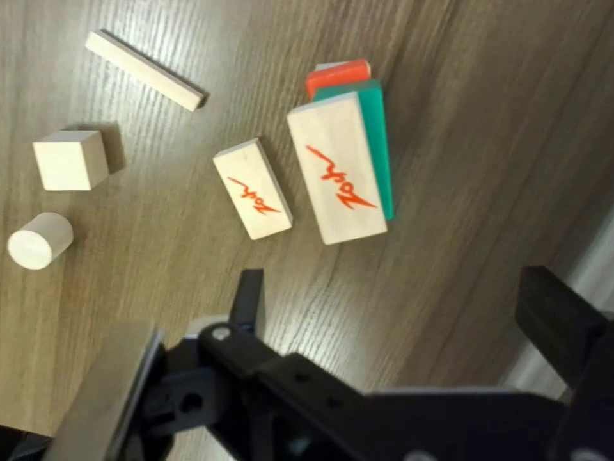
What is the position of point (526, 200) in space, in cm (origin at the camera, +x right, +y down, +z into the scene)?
(14.2, -1.9, 30.2)

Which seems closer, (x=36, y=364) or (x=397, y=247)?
(x=397, y=247)

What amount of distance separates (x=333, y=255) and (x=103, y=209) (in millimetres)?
161

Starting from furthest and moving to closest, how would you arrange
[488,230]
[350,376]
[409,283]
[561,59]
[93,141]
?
1. [350,376]
2. [409,283]
3. [488,230]
4. [93,141]
5. [561,59]

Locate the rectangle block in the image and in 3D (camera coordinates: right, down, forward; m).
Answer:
(253, 189), at (-0.033, -0.026, 0.293)

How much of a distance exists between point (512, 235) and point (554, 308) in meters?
0.189

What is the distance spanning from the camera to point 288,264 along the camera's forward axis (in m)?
0.334

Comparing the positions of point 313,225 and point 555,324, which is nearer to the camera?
point 555,324

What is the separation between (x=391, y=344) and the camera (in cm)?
36.1

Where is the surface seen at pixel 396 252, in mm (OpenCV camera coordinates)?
(62, 15, 325)

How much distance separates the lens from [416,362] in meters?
0.368

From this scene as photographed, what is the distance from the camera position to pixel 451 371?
0.370 metres

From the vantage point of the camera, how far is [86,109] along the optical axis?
29.5cm

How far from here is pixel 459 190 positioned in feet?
0.991

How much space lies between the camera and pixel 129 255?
0.340 metres

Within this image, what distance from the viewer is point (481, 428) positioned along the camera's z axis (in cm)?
8.5

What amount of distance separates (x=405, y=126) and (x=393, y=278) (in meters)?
0.109

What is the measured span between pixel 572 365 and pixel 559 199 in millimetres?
202
